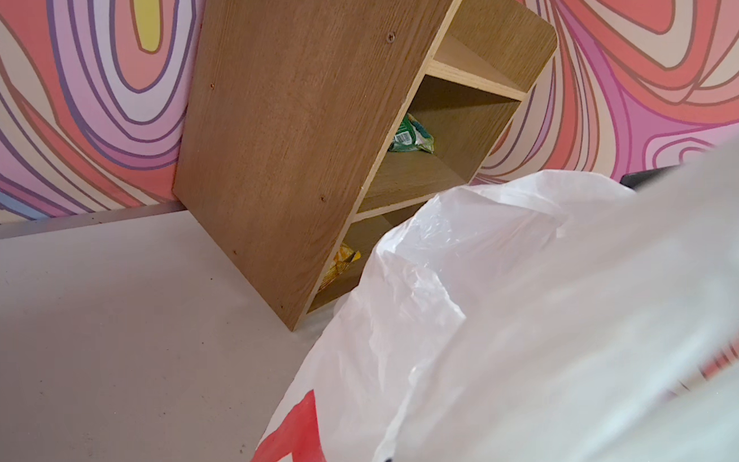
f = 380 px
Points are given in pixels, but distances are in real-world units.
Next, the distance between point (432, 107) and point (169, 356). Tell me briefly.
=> The distance separating point (432, 107) and point (169, 356) is roughly 50.2 cm.
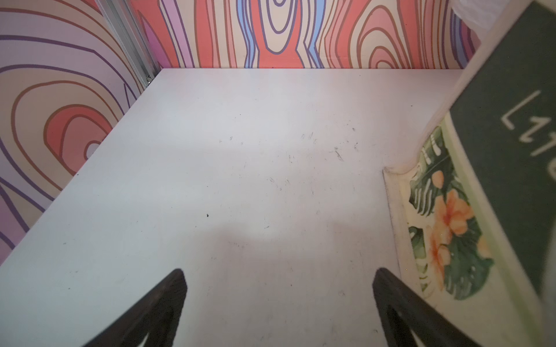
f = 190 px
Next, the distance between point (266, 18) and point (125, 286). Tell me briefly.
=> The distance separating point (266, 18) and point (125, 286) is roughly 40.6 cm.
